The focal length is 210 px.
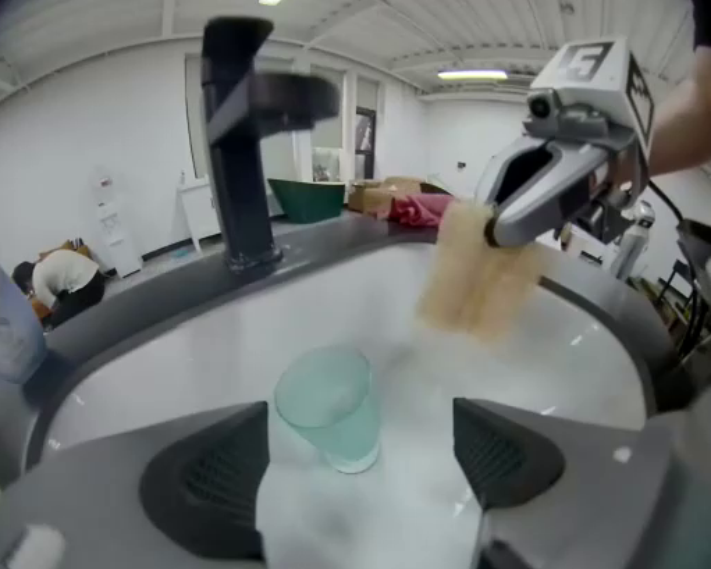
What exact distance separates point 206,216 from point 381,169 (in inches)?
139.05

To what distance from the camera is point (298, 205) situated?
2807 millimetres

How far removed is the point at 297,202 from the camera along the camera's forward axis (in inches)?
109.37

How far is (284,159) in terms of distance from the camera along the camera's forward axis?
9.910 ft

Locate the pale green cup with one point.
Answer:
[326, 402]

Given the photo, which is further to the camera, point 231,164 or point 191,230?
point 191,230

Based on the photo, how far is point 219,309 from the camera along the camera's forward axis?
0.155 m

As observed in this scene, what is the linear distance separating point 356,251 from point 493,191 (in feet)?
0.472

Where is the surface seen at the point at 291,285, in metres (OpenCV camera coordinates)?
(-0.058, 0.001, 0.187)

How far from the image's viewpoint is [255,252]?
17.8 cm

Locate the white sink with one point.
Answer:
(565, 334)

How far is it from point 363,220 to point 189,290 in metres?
0.244

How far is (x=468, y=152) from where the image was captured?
3864 millimetres

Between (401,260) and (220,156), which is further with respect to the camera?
(401,260)

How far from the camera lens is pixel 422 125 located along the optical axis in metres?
4.319

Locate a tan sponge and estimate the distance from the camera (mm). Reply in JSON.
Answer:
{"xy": [476, 285], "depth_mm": 131}

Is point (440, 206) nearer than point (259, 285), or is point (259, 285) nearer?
point (259, 285)

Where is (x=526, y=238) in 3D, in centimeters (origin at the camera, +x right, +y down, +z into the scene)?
(10.9, -3.2, 11.1)

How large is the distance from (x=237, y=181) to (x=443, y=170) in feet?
17.983

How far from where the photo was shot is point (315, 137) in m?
3.173

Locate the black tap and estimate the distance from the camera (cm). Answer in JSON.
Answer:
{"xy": [238, 146], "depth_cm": 14.1}
